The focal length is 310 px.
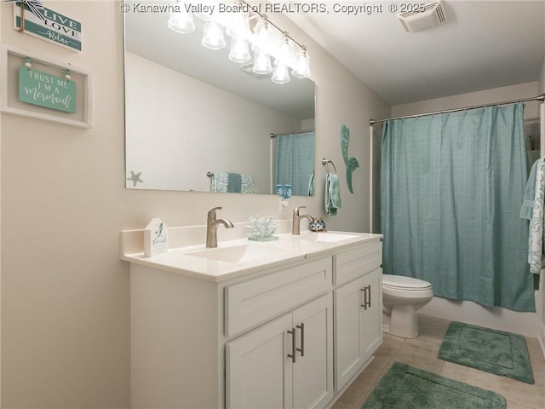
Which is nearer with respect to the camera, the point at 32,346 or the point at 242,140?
the point at 32,346

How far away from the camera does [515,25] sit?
2082 millimetres

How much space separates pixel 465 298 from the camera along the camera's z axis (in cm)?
277

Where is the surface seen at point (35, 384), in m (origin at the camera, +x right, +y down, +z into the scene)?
(-0.76, 0.58, 1.01)

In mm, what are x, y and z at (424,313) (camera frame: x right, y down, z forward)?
(1466, 1047, 3021)

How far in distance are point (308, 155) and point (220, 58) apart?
91cm

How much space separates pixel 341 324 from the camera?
1.62 m

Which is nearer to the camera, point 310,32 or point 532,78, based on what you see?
point 310,32

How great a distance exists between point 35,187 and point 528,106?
12.5ft

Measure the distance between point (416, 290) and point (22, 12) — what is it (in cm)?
264

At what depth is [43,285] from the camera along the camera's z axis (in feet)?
3.36

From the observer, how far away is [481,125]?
2.72 meters

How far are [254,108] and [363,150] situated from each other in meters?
1.63

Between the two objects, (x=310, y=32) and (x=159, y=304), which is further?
(x=310, y=32)

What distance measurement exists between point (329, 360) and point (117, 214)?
117 cm

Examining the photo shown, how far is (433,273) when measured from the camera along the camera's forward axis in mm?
2918

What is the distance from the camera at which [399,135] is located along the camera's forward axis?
313 centimetres

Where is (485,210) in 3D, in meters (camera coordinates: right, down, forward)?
(1.82, 0.05, 2.68)

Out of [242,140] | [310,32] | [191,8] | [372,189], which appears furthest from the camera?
[372,189]

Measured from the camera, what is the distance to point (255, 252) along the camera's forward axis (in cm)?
150

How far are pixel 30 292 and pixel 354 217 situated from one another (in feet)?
8.23

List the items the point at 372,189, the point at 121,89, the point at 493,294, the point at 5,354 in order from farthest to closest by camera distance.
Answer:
1. the point at 372,189
2. the point at 493,294
3. the point at 121,89
4. the point at 5,354

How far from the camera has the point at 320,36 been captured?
2.25 m
